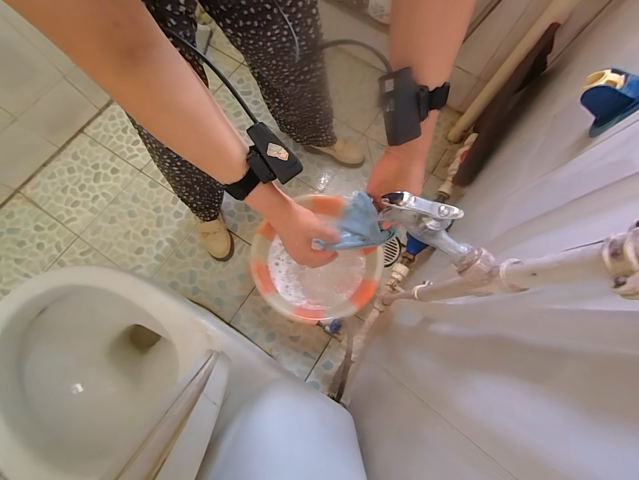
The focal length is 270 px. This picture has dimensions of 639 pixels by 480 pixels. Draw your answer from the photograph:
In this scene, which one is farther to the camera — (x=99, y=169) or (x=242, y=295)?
(x=99, y=169)

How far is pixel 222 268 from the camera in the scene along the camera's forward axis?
3.025 feet

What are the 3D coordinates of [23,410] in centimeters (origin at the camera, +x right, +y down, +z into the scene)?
(-54.3, 31.2, 49.5)

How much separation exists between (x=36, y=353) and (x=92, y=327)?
3.55 inches

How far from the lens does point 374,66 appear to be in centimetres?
110.4

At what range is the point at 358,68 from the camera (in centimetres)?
109.6

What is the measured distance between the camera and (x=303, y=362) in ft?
2.802

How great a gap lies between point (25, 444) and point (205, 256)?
1.811 ft

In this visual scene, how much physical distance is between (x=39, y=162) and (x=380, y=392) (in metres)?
1.378

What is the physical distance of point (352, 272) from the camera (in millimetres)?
886

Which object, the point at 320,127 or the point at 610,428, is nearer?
the point at 610,428

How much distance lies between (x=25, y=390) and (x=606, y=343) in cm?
85.4

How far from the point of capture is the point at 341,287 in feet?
2.854

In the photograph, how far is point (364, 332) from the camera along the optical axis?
0.716m

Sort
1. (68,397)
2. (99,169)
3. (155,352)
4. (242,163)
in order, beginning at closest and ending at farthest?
(242,163) < (68,397) < (155,352) < (99,169)

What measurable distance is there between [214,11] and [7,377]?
0.791 m

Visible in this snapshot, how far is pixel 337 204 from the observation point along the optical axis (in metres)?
1.005

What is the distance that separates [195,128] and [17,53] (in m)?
1.079

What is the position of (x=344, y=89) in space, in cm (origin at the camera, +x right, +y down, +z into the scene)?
(10.0, -60.8, 109.0)

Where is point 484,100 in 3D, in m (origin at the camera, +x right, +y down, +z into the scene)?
(0.516, -0.435, 0.842)

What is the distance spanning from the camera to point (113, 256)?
922 millimetres

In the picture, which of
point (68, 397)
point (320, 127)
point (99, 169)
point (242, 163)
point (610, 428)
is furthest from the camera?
point (99, 169)

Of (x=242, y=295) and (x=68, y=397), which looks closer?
(x=68, y=397)
